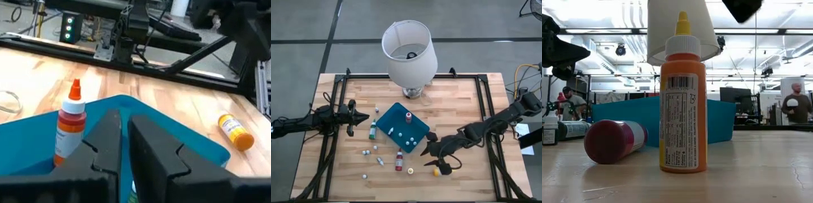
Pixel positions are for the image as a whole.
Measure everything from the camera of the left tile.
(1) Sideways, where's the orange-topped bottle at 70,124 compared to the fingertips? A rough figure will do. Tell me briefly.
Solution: From here, 5 cm left.
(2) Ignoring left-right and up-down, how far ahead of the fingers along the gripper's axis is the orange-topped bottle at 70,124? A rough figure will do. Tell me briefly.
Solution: 19 cm along the approach axis.
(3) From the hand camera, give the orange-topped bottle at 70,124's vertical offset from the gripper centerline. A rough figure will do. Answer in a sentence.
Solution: Nudge it 11 cm down.
